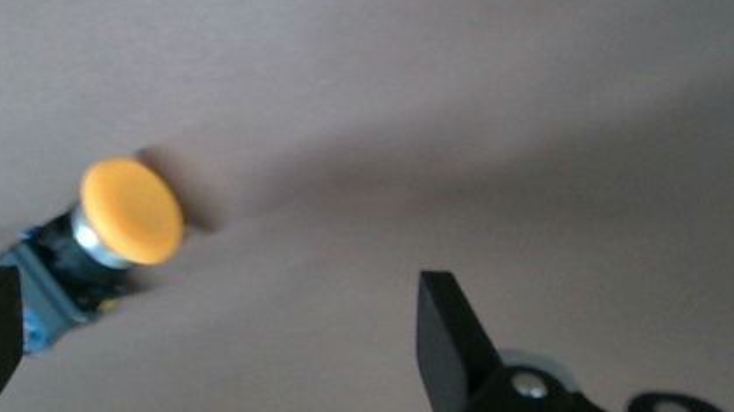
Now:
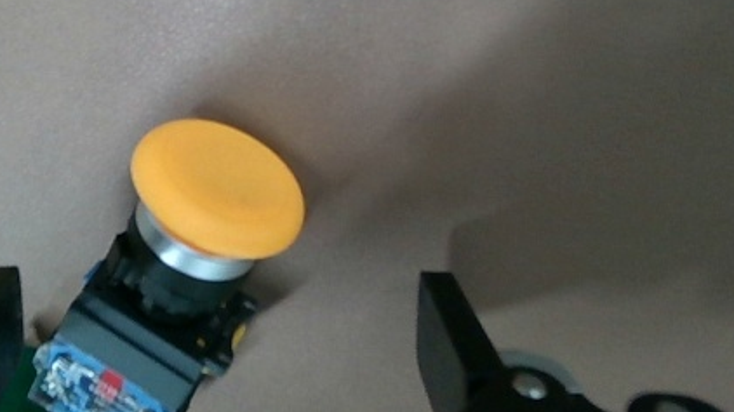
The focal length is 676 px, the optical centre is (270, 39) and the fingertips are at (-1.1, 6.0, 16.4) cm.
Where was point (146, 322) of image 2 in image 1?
[55, 275]
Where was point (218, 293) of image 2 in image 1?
[106, 275]
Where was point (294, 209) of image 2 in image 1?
[173, 239]
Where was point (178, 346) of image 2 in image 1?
[70, 298]
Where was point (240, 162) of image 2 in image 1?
[148, 201]
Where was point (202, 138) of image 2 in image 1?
[130, 178]
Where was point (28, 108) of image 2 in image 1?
[20, 110]
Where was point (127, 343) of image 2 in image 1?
[38, 285]
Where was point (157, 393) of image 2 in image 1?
[44, 323]
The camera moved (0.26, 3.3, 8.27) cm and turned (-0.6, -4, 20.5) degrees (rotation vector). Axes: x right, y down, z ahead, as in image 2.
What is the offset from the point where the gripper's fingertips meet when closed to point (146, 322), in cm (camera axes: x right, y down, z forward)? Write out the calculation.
Match in image 1: (55, 275)
Lens distortion: small
Without the rotation = (55, 275) rotated by (0.6, 4, -20.5) degrees = (198, 315)
Parallax in x = 198 - 146 = 52 px
Pixels from centre = 198 - 270 = -72 px
Depth = (focal length * move right - pixels from centre * move ahead) / parallax = (676 * 0.26 - (-72) * 8.27) / 52 = (175.76 - (-595.44)) / 52 = 771.2 / 52 = 14.8 cm
Right of the camera = (x - centre x) * depth / focal length = (146 - 270) * 14.8 / 676 = -2.7 cm
Down from the camera = (y - centre y) * depth / focal length = (322 - 39) * 14.8 / 676 = 6.2 cm
From the fingertips = (right, down, depth) - fingertips = (-2.7, 6.2, 14.8) - (-1.1, 6.0, 16.4) = (-1.6, 0.2, -1.6) cm
Between the fingers? yes
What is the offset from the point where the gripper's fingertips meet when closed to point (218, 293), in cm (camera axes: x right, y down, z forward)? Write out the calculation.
Match in image 1: (106, 275)
Lens distortion: small
Without the rotation = (106, 275) rotated by (0.6, 4, -20.5) degrees = (245, 299)
Parallax in x = 245 - 218 = 27 px
Pixels from centre = 245 - 270 = -25 px
Depth = (focal length * move right - pixels from centre * move ahead) / parallax = (676 * 0.26 - (-25) * 8.27) / 27 = (175.76 - (-206.75)) / 27 = 382.51 / 27 = 14.2 cm
Right of the camera = (x - centre x) * depth / focal length = (218 - 270) * 14.2 / 676 = -1.1 cm
Down from the camera = (y - centre y) * depth / focal length = (293 - 39) * 14.2 / 676 = 5.3 cm
From the fingertips = (right, down, depth) - fingertips = (-1.1, 5.3, 14.2) - (-1.1, 6.0, 16.4) = (0.0, -0.7, -2.2) cm
Between the fingers? yes
